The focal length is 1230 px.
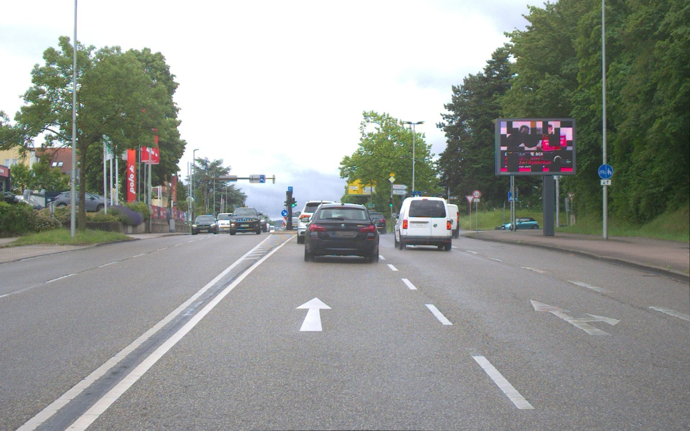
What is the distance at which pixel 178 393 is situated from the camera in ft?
31.7

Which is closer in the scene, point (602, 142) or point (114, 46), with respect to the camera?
point (114, 46)

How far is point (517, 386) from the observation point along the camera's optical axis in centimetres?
1028

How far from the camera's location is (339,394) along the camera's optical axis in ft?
31.8

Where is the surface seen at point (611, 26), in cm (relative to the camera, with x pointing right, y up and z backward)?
(1268, 863, -5799)

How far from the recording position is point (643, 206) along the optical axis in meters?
61.1

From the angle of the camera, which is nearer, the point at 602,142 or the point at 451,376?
the point at 451,376

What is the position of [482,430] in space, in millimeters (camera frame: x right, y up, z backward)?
(944, -1466, -8303)

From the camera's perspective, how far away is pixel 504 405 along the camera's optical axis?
9.36m

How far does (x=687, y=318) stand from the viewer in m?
16.5

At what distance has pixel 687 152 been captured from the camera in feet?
170

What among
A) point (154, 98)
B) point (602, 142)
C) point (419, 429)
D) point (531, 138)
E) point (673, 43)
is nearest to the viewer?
point (419, 429)

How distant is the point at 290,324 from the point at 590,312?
4.67m

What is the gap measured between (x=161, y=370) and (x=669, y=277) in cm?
1710

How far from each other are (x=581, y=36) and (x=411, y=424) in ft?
206

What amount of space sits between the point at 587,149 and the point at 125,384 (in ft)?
173

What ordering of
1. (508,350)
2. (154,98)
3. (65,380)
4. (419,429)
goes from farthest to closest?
(154,98) > (508,350) > (65,380) > (419,429)

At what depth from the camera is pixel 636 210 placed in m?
62.2

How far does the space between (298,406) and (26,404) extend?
2.03 m

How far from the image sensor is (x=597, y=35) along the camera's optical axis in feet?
198

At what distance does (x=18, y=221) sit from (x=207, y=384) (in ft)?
172

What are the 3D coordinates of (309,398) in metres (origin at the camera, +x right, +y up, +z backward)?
(-0.25, -1.45, -9.59)
